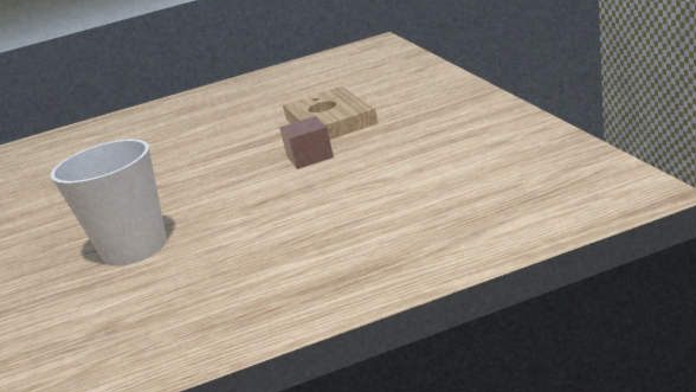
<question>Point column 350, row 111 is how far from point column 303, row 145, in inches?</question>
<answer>3.5 in</answer>
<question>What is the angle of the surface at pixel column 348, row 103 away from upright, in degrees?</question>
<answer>90 degrees</answer>
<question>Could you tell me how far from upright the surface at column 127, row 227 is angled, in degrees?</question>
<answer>8 degrees</answer>
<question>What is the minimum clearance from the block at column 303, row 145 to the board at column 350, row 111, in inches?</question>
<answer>0.3 in</answer>
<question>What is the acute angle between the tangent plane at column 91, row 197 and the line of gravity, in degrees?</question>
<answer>8 degrees</answer>
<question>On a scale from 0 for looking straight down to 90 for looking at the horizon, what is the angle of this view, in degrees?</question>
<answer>65 degrees</answer>
